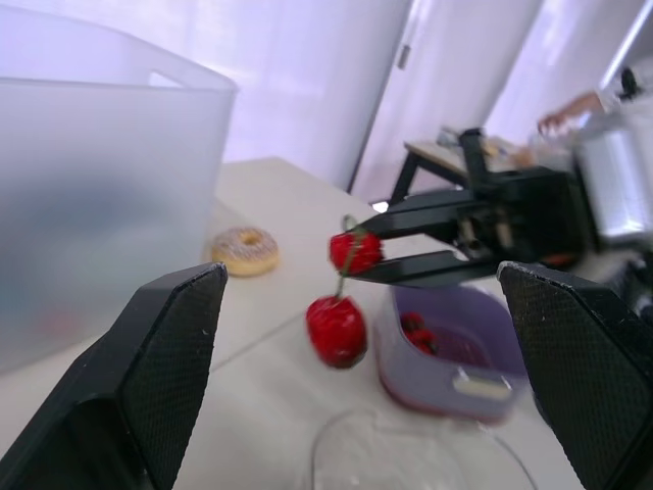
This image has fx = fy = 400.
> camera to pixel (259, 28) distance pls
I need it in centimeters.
Approx. 83.9 cm.
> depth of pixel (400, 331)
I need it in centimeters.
Approx. 35.8 cm.
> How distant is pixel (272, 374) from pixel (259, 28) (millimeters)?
Approx. 745 mm.
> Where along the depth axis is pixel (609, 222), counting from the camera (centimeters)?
Approx. 12.7 cm.
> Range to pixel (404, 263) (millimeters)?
Approx. 172 mm.
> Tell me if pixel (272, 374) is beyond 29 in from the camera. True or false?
False.
